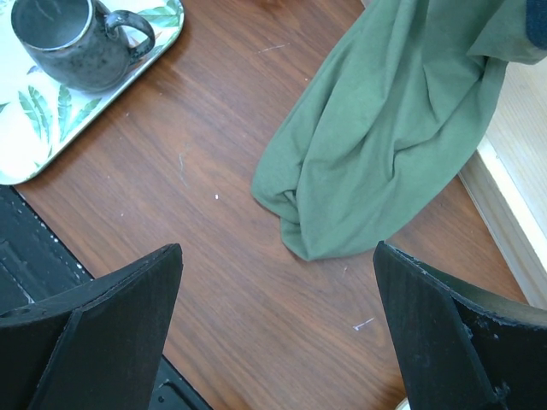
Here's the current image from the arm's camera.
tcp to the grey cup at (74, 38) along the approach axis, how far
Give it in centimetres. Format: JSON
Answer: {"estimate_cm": 25}
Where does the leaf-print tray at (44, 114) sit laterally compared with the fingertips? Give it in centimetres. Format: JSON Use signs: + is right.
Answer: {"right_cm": -28}
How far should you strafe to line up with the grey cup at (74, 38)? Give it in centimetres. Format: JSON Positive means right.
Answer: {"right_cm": -20}
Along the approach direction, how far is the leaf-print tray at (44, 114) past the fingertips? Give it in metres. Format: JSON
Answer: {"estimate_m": 0.26}
